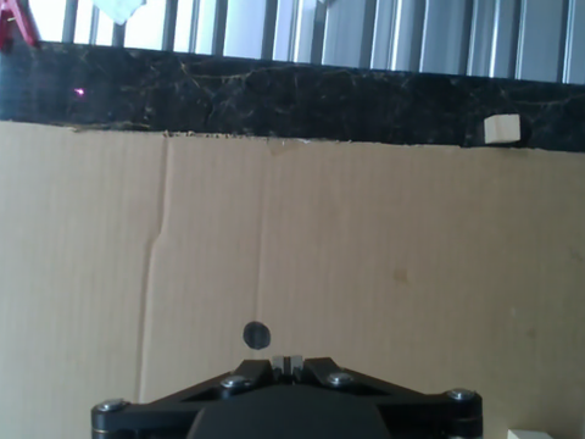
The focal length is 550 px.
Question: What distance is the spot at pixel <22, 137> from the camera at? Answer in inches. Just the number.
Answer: 17.1

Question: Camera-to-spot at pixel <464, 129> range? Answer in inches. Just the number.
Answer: 17.4

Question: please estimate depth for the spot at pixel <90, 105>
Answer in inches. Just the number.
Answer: 17.3

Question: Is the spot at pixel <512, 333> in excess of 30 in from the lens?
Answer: No.

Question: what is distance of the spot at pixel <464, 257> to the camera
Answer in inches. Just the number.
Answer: 17.1

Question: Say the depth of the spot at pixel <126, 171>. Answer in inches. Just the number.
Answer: 17.1

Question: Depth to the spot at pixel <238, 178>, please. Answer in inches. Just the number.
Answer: 17.1

